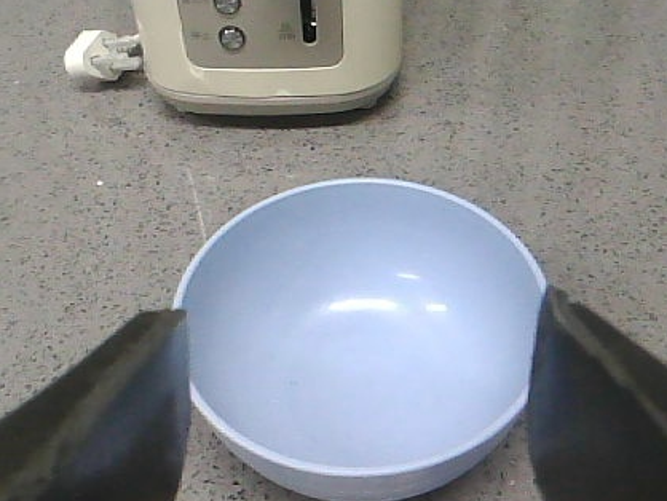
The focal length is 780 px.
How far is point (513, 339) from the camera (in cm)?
29.9
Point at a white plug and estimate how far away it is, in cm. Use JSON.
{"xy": [98, 55], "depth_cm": 47.2}
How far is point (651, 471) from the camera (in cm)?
8.2
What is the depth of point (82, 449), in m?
0.08
